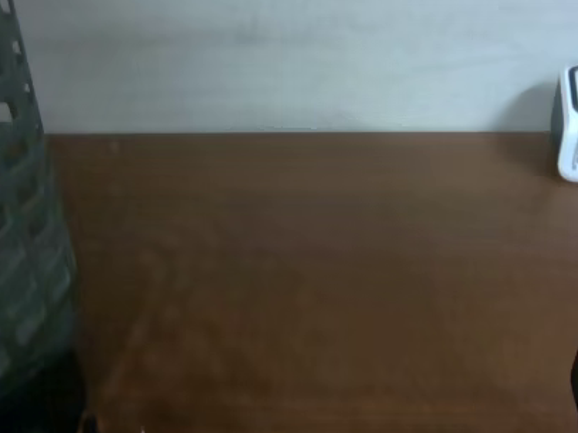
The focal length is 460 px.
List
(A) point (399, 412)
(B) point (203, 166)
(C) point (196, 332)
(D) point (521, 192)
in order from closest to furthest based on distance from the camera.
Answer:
1. (A) point (399, 412)
2. (C) point (196, 332)
3. (D) point (521, 192)
4. (B) point (203, 166)

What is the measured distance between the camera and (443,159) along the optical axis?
512 millimetres

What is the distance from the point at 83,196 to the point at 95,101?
20.0cm

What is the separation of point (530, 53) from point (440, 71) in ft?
0.33

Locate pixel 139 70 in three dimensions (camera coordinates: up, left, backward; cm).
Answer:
(19.2, 19.5, -61.2)

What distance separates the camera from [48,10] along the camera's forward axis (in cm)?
59.2

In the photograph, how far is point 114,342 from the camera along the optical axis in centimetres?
32.6

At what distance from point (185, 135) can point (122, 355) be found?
1.239 ft

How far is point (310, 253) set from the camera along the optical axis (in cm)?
39.0

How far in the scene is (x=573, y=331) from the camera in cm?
29.4

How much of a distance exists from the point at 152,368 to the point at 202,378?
35 millimetres

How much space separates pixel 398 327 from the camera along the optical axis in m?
0.31

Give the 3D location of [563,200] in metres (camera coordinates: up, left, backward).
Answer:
(0.015, -0.262, -0.422)

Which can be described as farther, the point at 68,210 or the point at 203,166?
the point at 203,166

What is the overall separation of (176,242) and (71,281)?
10.7 centimetres

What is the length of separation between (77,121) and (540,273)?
2.037 feet

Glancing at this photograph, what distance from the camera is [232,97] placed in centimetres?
60.9

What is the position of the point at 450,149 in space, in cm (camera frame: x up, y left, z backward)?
(7.9, -19.1, -53.0)

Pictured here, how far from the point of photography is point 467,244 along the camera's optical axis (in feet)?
1.25

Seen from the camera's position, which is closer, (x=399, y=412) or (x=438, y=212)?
(x=399, y=412)

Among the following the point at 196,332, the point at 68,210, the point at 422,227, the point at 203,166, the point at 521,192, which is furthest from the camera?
the point at 203,166

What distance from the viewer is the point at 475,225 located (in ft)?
1.32

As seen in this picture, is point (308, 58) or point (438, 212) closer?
point (438, 212)
